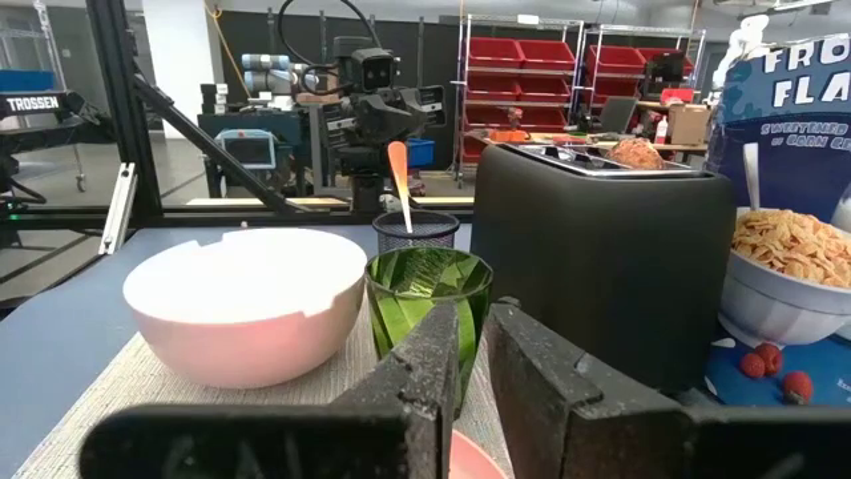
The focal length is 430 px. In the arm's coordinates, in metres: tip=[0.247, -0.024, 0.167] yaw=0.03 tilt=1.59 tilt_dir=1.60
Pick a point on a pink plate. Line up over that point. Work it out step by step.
Pink plate: pixel (466, 454)
Where the gripper would land: below the picture
Error right in the picture ~ 0.016 m
Error up in the picture ~ 0.104 m
Picture right, in the arm's axes = (cos(yaw), sin(yaw)) = (cos(0.03), sin(0.03)) = (1.000, 0.030)
Picture up, in the arm's axes = (-sin(yaw), cos(yaw)) = (-0.030, 1.000)
Move = error right * picture right + error up * picture up = 0.016 * (1.000, 0.030) + 0.104 * (-0.030, 1.000) = (0.013, 0.104) m
Goal = tip + move = (0.247, -0.024) + (0.013, 0.104) = (0.260, 0.080) m
Length of the move = sqrt(0.013**2 + 0.104**2) = 0.105 m
Lined up before moving (within 0.02 m)? 0.105 >= 0.02, so no
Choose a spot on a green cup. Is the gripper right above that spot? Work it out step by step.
Green cup: pixel (420, 277)
Where the gripper would land: below the picture
Error right in the picture ~ -0.015 m
Error up in the picture ~ 0.214 m
Picture right, in the arm's axes = (cos(yaw), sin(yaw)) = (cos(0.03), sin(0.03)) = (1.000, 0.030)
Picture up, in the arm's axes = (-sin(yaw), cos(yaw)) = (-0.030, 1.000)
Move = error right * picture right + error up * picture up = -0.015 * (1.000, 0.030) + 0.214 * (-0.030, 1.000) = (-0.021, 0.214) m
Goal = tip + move = (0.247, -0.024) + (-0.021, 0.214) = (0.226, 0.190) m
Length of the move = sqrt((-0.021)**2 + 0.214**2) = 0.215 m
Lined up (within 0.02 m)? 0.215 >= 0.02, so no
